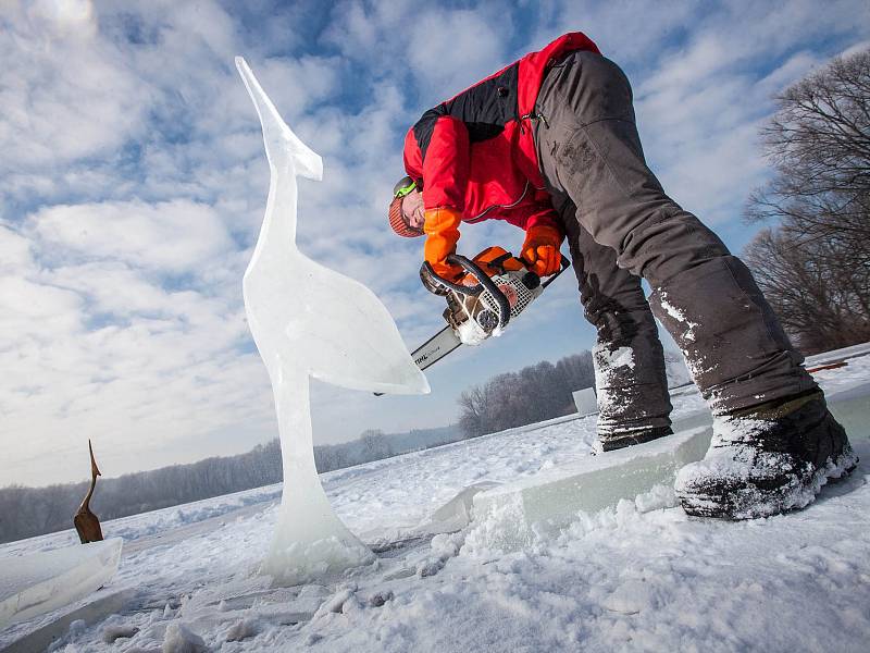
**Estimate how far from the lens the bird ice sculpture at (306, 348) is.**
The bird ice sculpture at (306, 348) sits about 132.0 centimeters away.

**What's the depth to the orange glove at (442, 241)?**
138.8 centimeters.

**Of point (623, 198) and the snow-covered boot at (767, 459), which is a longer way from the camera?**
Point (623, 198) is the farther one.

**How far into the scene is point (750, 473), counting from the camera?**
I'd estimate 85.2 centimeters.

**Do you think point (713, 327) or point (338, 541) is closer to the camera?**
Pretty sure it's point (713, 327).

**how far the bird ice sculpture at (306, 348) from point (623, 198)**
Roughly 82.8 centimeters in a straight line.

